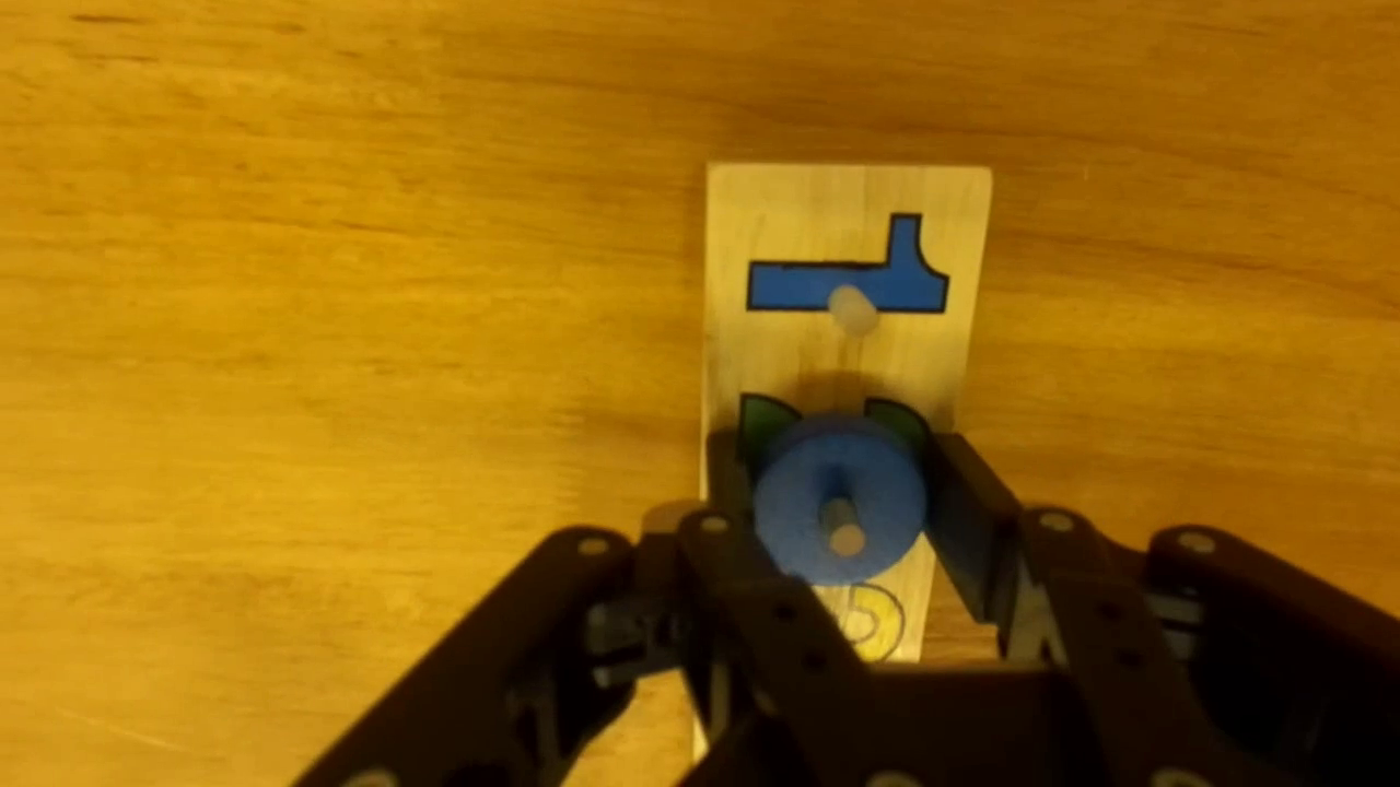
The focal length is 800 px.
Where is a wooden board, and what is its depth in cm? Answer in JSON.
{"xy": [800, 214], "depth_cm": 15.4}
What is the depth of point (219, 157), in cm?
15.5
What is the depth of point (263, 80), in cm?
15.0
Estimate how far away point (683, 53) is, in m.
0.150
